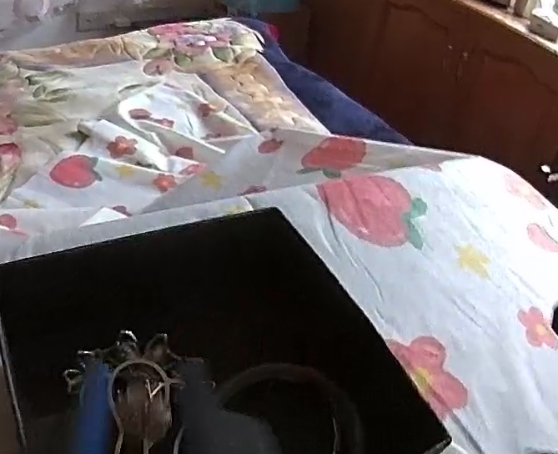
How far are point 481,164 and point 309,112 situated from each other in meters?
0.672

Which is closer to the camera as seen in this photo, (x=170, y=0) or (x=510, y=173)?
(x=510, y=173)

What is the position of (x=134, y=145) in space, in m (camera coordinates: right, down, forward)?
(-0.239, -0.138, 0.831)

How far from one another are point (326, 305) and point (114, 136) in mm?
733

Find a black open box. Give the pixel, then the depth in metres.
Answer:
[188,280], 0.218 metres

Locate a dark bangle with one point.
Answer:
(321, 414)

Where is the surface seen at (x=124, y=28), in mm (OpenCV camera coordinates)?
(-587, -811, 1902)

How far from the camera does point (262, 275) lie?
0.235 m

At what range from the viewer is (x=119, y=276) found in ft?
0.650

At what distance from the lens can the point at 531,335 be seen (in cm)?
28.7

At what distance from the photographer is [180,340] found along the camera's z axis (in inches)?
8.66

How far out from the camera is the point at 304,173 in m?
0.572

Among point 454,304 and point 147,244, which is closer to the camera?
point 147,244

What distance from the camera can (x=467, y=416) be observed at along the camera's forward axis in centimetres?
23.3

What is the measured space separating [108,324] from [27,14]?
1886mm

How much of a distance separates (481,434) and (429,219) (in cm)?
16.6

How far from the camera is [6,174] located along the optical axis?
72.0 cm

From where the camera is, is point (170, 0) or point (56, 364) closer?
point (56, 364)

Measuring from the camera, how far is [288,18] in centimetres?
178.6
